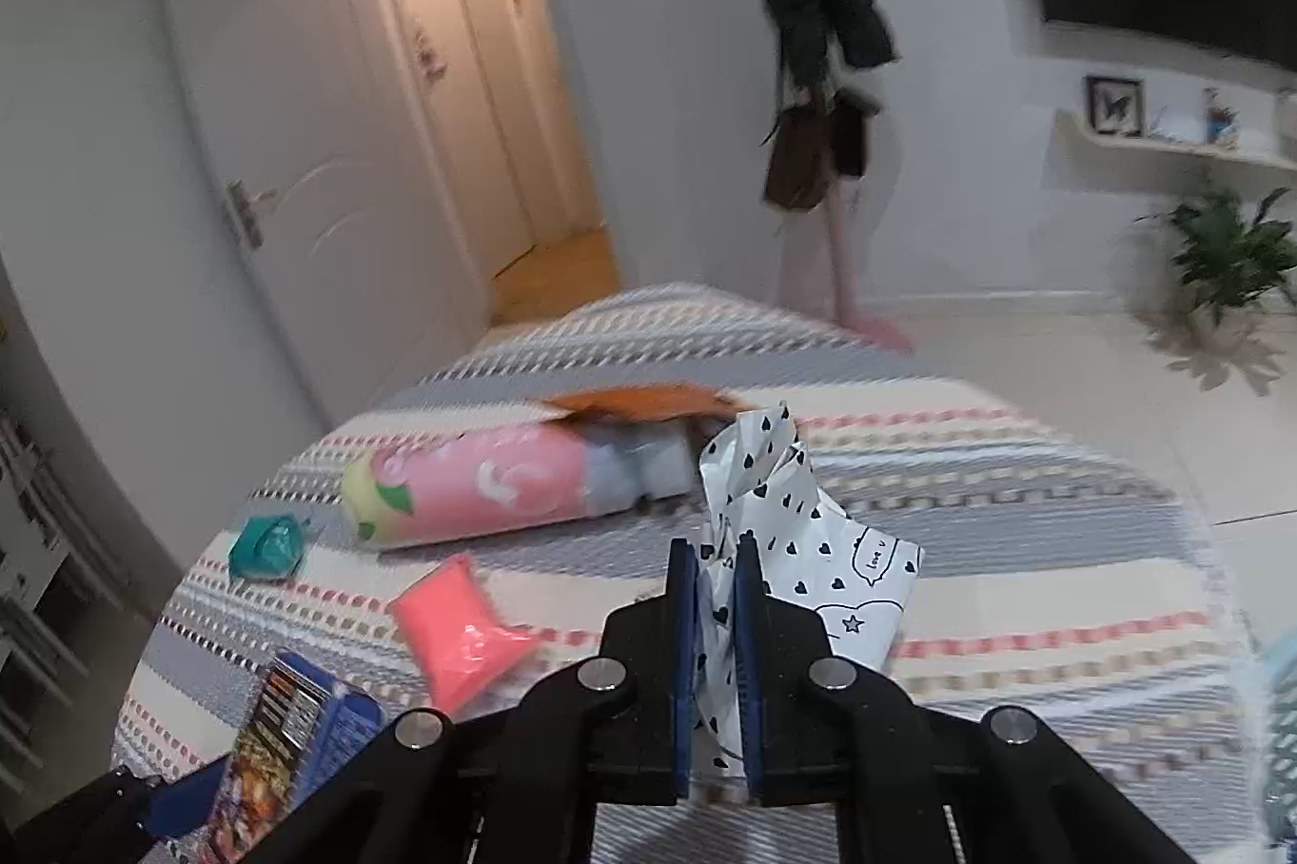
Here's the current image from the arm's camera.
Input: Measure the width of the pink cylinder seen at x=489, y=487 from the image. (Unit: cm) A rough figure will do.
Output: 5 cm
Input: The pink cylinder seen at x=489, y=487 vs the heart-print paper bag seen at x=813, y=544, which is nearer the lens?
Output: the heart-print paper bag
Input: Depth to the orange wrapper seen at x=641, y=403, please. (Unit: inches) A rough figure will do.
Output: 9 in
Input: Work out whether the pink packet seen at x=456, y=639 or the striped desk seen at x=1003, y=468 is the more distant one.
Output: the striped desk
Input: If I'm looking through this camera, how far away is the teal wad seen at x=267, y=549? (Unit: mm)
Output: 256 mm
